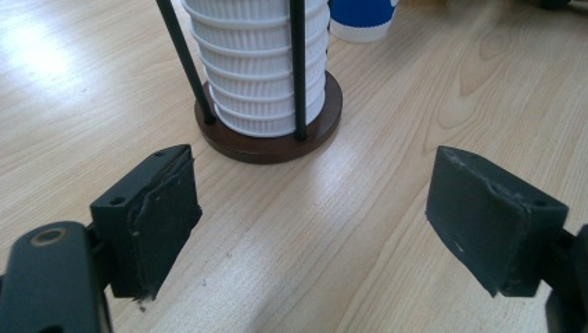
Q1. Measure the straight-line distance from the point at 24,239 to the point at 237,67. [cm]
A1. Approximately 11.9 centimeters.

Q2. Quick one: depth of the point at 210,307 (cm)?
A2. Approximately 14.8 centimeters.

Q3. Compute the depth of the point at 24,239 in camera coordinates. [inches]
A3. Approximately 2.5 inches.

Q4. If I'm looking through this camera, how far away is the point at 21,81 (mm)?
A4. Approximately 259 millimeters.

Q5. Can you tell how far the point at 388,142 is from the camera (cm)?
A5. Approximately 20.9 centimeters.

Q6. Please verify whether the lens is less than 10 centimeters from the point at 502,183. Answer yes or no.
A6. Yes.

